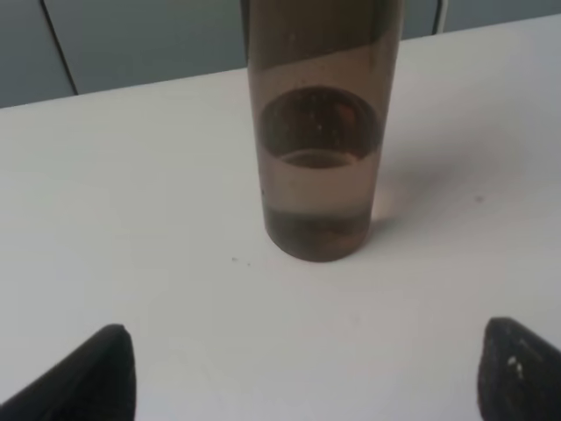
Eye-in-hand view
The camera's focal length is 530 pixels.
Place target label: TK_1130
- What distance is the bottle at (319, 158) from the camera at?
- The depth is 24.6 cm.
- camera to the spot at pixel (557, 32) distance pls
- The spot at pixel (557, 32) sits about 45.4 cm away.
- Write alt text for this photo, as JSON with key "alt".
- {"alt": "A translucent brown cylindrical container on a white surface, with two dark gripper tips in the lower corners."}
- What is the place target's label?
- The place target's label is TK_1130.
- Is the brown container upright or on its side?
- Upright.
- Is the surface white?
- Yes, the surface is white.
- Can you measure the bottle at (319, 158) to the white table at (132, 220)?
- That's roughly 13.6 cm.
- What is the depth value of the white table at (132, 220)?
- 32.4 cm from the camera.
